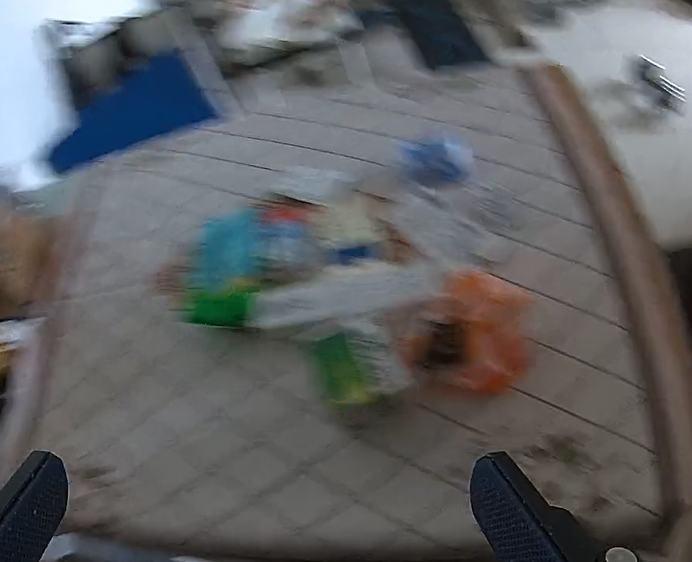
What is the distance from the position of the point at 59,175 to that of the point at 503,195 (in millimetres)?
1042

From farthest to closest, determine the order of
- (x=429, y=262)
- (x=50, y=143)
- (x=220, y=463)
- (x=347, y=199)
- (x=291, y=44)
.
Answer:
(x=291, y=44) > (x=50, y=143) > (x=347, y=199) > (x=429, y=262) > (x=220, y=463)

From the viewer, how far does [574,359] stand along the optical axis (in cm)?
45.6

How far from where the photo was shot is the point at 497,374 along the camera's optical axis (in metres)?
0.45

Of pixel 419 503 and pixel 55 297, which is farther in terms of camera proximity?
pixel 55 297

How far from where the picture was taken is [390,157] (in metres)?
0.67

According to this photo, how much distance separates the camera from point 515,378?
46.1 cm

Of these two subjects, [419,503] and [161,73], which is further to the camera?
[161,73]

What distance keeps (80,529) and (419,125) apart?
72.4cm

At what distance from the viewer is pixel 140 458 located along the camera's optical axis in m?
0.50

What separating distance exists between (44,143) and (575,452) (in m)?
1.30

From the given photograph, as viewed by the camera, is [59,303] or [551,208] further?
[59,303]

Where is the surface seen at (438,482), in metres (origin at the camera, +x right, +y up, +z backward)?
(0.093, -0.188, -0.425)

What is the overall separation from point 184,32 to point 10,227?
72.0 cm

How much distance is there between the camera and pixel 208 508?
45.5cm

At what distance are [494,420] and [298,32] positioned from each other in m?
1.50

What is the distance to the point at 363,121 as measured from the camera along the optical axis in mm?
721

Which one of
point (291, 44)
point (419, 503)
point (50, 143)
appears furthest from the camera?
point (291, 44)

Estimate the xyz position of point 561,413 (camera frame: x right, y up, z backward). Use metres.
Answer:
(0.217, -0.124, -0.431)

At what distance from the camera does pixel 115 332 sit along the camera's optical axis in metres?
0.62

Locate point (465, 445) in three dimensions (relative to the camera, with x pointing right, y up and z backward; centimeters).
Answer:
(12.0, -15.5, -43.9)

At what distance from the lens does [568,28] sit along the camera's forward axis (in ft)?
6.38

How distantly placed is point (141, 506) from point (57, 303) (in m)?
0.39
